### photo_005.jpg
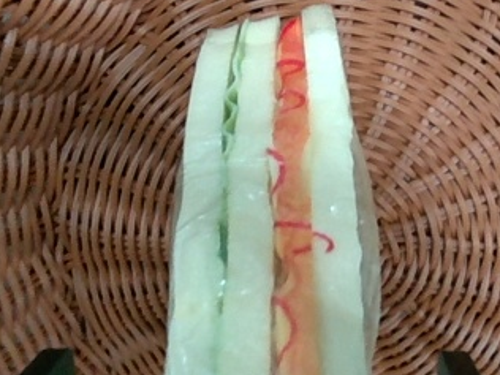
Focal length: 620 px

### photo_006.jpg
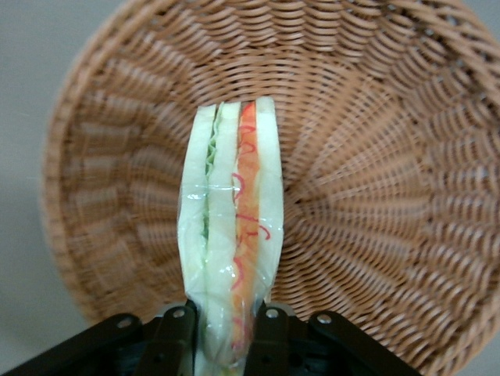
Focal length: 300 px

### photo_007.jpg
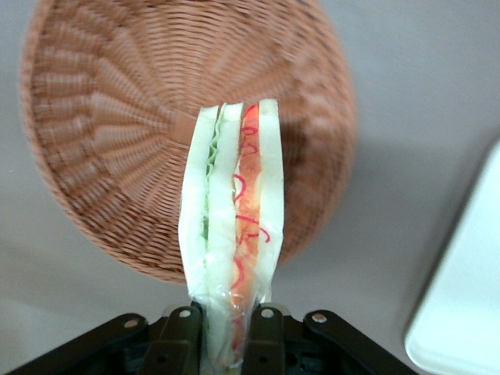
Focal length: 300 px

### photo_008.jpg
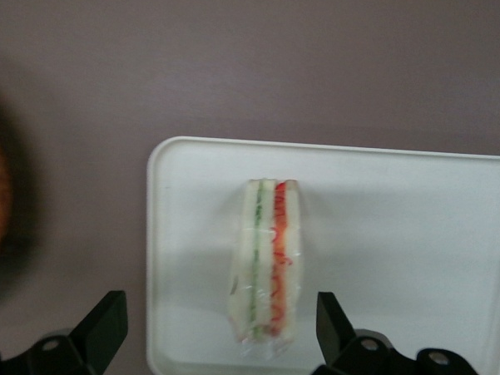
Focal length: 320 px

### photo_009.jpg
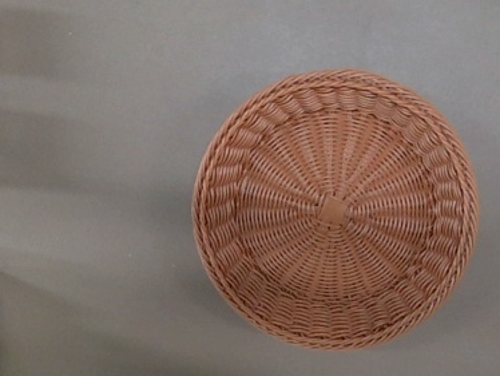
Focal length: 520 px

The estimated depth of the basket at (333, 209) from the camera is 56.4 centimetres.
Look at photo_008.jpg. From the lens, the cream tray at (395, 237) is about 32.9 centimetres away.
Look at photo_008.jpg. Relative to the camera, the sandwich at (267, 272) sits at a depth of 25.7 centimetres.
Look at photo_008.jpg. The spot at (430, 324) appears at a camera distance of 34.3 centimetres.
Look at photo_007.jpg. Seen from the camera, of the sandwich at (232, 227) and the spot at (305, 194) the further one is the spot at (305, 194).
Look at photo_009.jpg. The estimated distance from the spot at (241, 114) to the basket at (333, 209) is 14.4 centimetres.
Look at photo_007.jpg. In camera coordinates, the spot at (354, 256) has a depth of 31.5 centimetres.
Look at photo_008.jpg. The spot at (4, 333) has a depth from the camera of 34.9 centimetres.
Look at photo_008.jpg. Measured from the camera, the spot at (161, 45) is 30.4 centimetres away.
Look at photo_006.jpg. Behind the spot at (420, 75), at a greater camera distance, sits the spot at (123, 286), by 5.2 centimetres.
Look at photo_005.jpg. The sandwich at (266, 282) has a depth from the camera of 15.4 centimetres.
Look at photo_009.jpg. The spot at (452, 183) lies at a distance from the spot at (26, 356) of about 55.4 centimetres.
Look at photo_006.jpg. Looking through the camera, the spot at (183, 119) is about 21.3 centimetres away.
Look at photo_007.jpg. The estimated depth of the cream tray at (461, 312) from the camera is 30.8 centimetres.
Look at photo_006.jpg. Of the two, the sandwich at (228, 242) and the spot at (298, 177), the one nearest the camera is the sandwich at (228, 242).
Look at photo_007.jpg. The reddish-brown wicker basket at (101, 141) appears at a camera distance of 31.4 centimetres.
